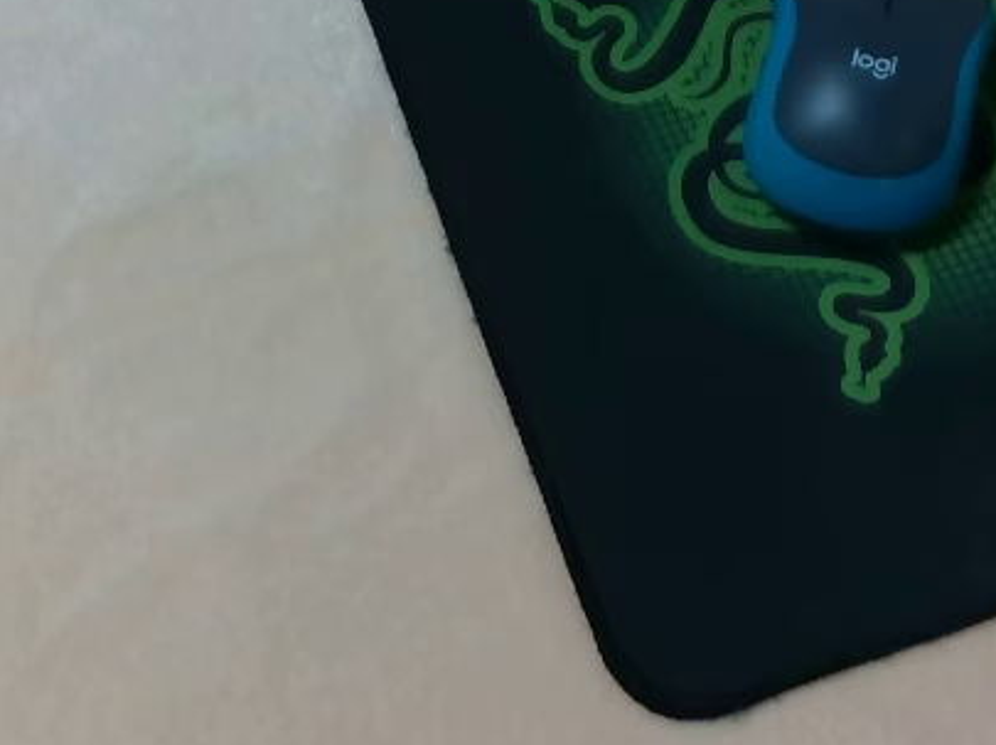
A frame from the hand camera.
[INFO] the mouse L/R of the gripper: Right.
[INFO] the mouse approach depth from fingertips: 9.7 inches.
